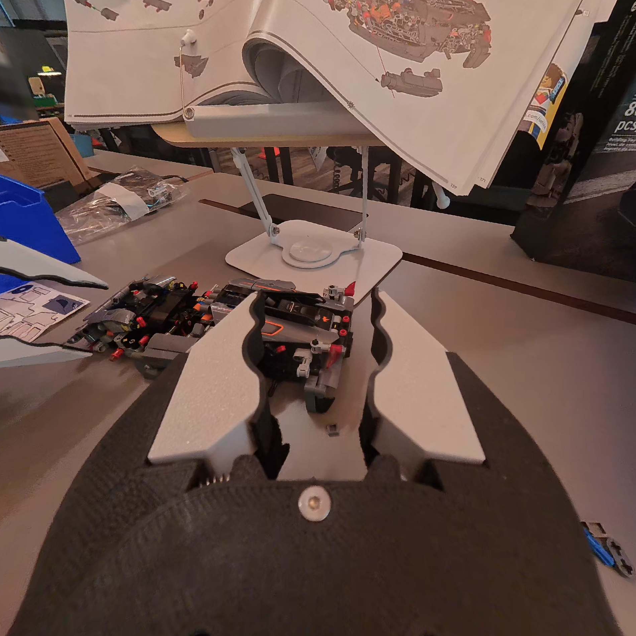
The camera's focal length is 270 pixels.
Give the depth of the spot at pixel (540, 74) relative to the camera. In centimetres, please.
Measured from the camera, the spot at pixel (540, 74) is 21.1 cm away.
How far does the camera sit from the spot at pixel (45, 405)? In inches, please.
From where the picture was taken, the spot at pixel (45, 405) is about 9.4 in away.
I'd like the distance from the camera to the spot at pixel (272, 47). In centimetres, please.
In camera coordinates, the spot at pixel (272, 47) has a depth of 19.0 cm.
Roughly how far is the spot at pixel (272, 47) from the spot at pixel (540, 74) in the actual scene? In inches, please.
A string stretched from the spot at pixel (272, 47) to the spot at pixel (540, 74) would measure 8.2 in.
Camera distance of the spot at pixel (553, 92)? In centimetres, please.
The spot at pixel (553, 92) sits 21.1 cm from the camera.
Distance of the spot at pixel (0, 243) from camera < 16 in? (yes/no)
yes
